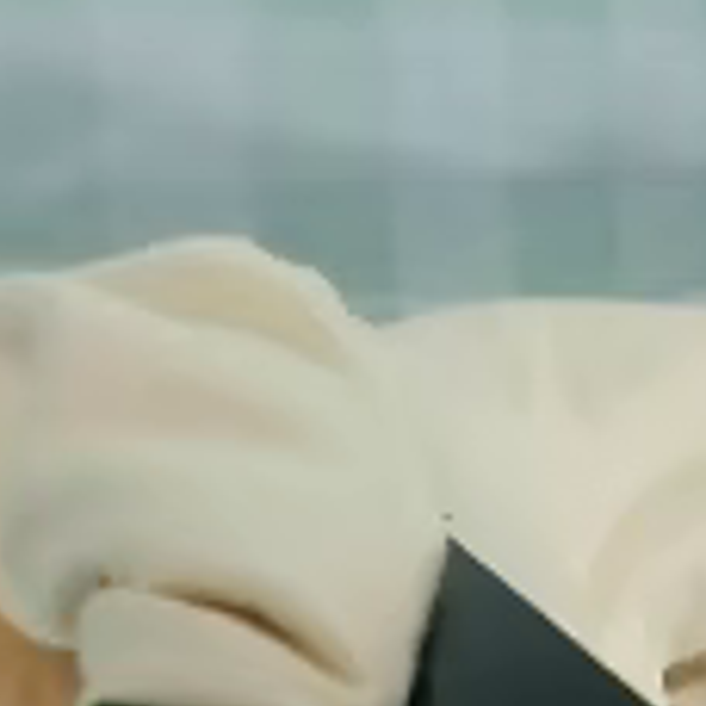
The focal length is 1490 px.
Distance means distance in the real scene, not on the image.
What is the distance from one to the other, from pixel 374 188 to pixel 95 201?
7.4 centimetres

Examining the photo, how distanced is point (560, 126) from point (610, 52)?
0.029 meters

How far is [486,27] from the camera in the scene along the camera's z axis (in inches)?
15.29

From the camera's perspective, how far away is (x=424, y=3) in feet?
1.237

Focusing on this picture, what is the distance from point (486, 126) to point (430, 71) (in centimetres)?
2.2

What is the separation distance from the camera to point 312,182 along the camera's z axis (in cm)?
36.0

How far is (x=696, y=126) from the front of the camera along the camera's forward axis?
43.0 cm

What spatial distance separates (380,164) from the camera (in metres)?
0.370

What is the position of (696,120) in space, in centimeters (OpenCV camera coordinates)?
(10.0, -6.8, 43.0)

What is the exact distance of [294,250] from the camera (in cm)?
35.7

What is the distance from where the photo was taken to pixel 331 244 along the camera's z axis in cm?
36.3

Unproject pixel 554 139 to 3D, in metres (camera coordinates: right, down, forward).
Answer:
(0.054, -0.058, 0.401)

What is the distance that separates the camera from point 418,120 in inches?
14.82

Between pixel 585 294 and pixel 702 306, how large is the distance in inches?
1.82

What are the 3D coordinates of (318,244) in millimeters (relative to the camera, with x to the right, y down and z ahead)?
(-8, -26, 361)

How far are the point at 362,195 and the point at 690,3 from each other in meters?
0.130

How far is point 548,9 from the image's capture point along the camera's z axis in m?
0.399

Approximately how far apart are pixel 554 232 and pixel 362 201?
62 mm
